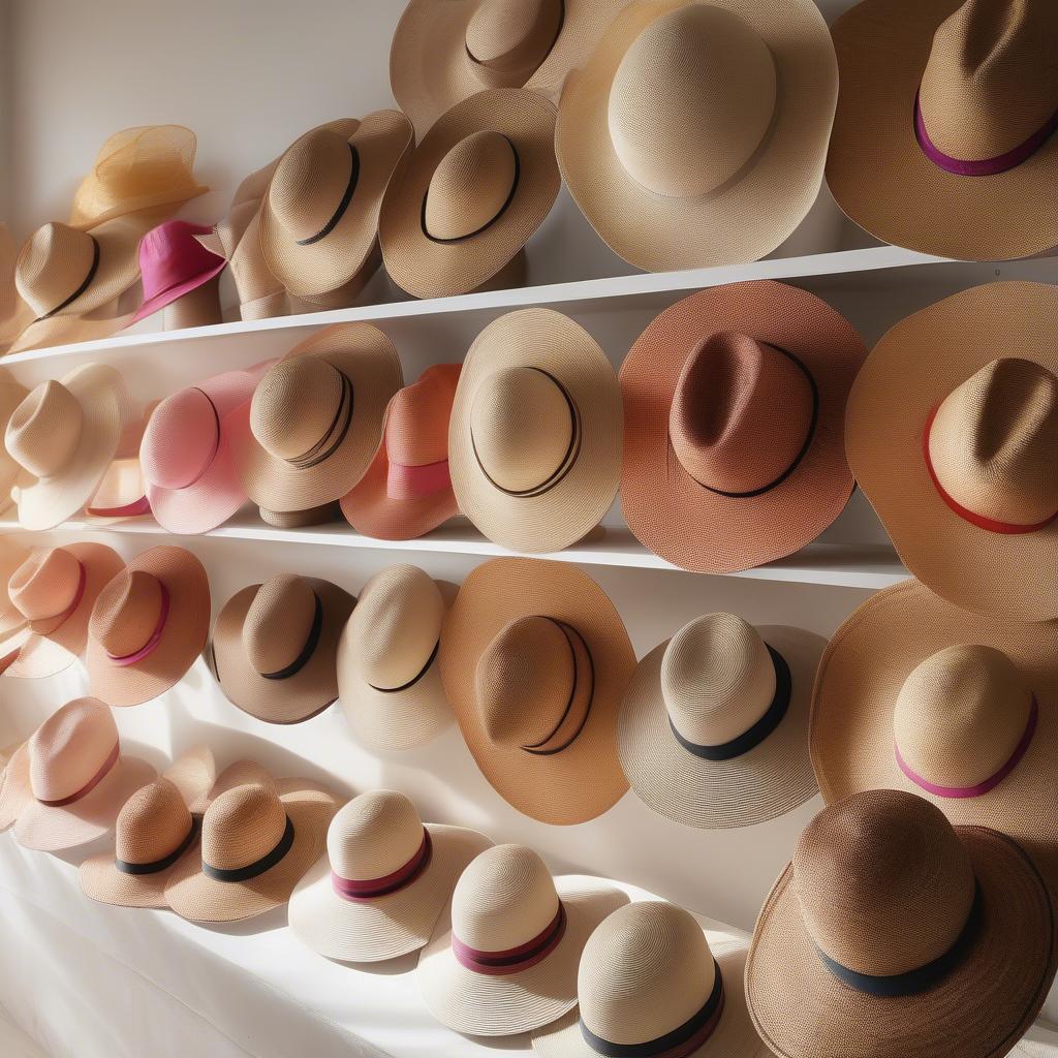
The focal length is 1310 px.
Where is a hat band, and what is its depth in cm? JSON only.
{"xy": [756, 728], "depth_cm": 162.3}
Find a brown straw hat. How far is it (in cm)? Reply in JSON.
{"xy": [738, 427], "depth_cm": 152.1}
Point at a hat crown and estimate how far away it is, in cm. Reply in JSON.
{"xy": [882, 881], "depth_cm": 133.9}
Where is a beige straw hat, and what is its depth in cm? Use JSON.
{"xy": [538, 686], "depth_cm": 177.5}
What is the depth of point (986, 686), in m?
1.398
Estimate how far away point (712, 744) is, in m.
1.623
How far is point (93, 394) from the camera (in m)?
2.524
